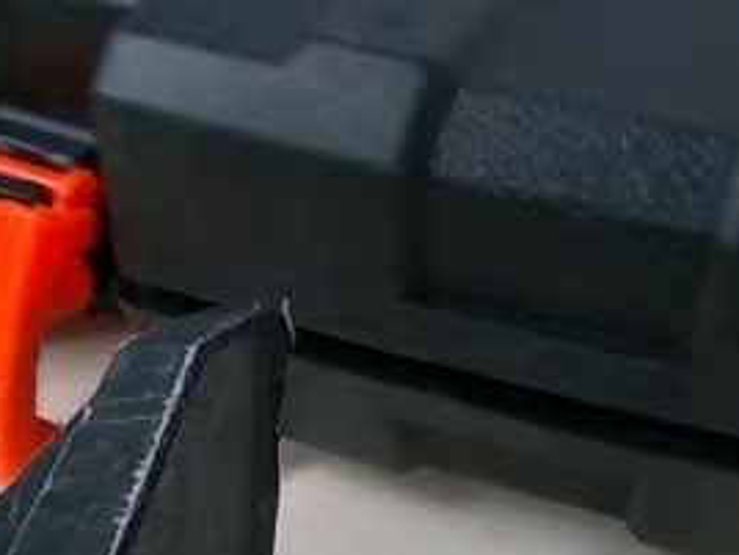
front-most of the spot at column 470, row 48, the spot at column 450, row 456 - The spot at column 470, row 48.
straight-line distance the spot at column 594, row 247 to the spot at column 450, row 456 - 2 inches.
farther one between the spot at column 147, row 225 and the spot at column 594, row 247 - The spot at column 147, row 225.
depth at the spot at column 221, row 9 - 5 inches.
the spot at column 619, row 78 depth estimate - 5 inches.
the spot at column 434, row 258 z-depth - 5 inches.
